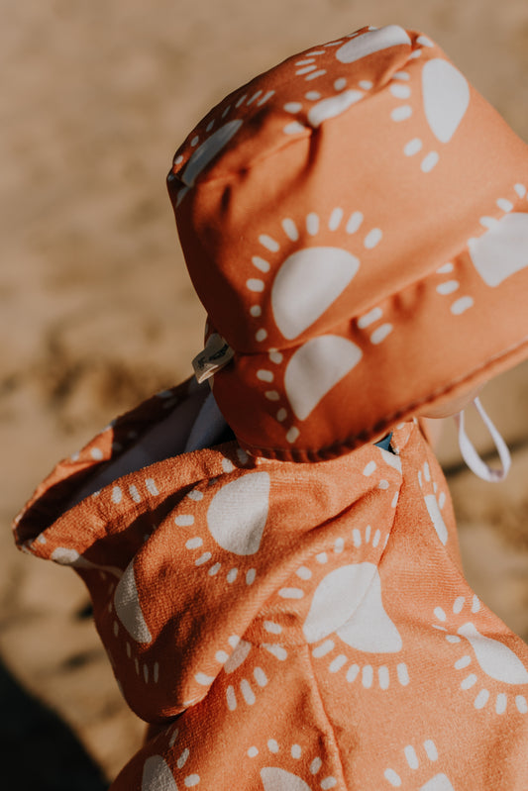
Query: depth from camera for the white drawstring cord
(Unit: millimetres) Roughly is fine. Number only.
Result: 560
